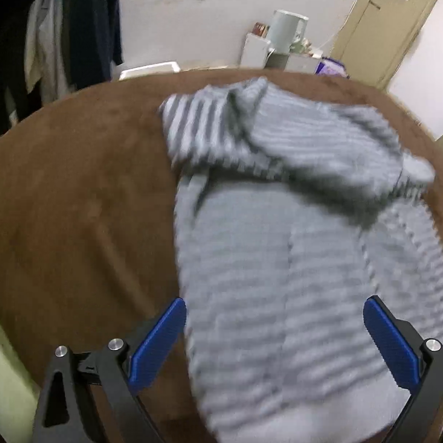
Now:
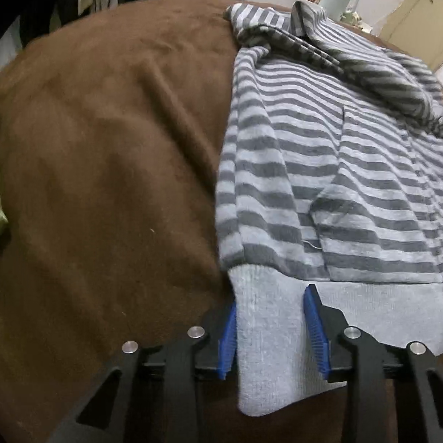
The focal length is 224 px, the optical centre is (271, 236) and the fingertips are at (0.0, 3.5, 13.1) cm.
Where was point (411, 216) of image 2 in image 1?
[357, 339]
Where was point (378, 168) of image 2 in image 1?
[325, 307]
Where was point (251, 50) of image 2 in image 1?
[189, 185]
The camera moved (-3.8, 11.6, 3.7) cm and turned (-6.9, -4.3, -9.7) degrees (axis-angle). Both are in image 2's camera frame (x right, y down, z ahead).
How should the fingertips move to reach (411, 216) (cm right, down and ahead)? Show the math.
Same point in image 1: (357, 339)
Lens distortion: too large to triangulate
Estimated depth ≈ 17.0 cm
Right of the camera ≈ 12.4 cm
Down from the camera ≈ -1.8 cm
From the fingertips = (right, down, depth) − fingertips = (12.4, -1.8, 17.0) − (0.0, 3.5, 13.1) = (12.4, -5.3, 3.9) cm
Would closing now pinch that exact spot? no
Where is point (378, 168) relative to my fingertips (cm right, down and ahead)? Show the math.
Same point in image 1: (325, 307)
Lens distortion: too large to triangulate
Estimated depth ≈ 18.0 cm
Right of the camera ≈ 9.7 cm
Down from the camera ≈ -6.2 cm
From the fingertips = (right, down, depth) − fingertips = (9.7, -6.2, 18.0) − (0.0, 3.5, 13.1) = (9.7, -9.7, 4.9) cm
Would closing now pinch that exact spot? no
